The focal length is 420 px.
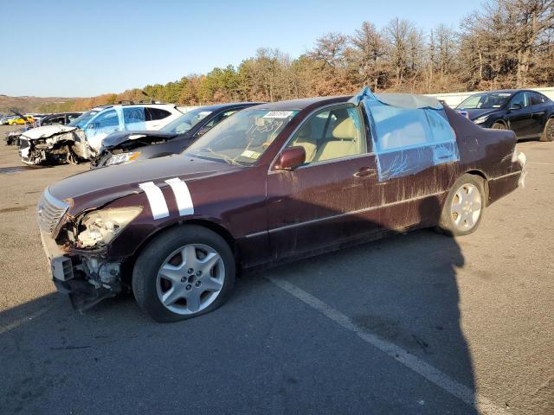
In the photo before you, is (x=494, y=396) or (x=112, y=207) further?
(x=112, y=207)

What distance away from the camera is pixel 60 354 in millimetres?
2826

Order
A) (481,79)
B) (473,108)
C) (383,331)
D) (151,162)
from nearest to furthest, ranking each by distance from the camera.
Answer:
1. (383,331)
2. (151,162)
3. (473,108)
4. (481,79)

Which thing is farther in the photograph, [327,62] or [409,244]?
[327,62]

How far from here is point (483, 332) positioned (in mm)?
2938

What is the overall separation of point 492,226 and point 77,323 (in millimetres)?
4699

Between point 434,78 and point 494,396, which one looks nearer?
point 494,396

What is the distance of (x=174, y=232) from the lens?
122 inches

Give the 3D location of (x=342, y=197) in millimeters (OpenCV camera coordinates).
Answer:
(592, -90, 3834)

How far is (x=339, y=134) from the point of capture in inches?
164

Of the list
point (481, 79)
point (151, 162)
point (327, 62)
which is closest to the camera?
point (151, 162)

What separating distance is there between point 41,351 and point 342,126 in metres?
3.16

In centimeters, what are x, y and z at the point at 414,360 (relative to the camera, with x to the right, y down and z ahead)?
(86, 95, 264)

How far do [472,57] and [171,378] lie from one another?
37198mm

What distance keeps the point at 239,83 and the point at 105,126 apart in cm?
3954

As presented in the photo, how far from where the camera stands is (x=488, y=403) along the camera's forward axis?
226 cm

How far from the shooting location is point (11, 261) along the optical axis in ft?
15.1

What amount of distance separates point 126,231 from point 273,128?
166 centimetres

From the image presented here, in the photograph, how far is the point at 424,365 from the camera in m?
2.59

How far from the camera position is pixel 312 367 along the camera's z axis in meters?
2.60

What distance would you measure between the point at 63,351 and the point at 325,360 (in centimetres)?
177

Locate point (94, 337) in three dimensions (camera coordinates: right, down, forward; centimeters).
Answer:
(-131, 93, 303)

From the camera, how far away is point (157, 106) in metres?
13.1
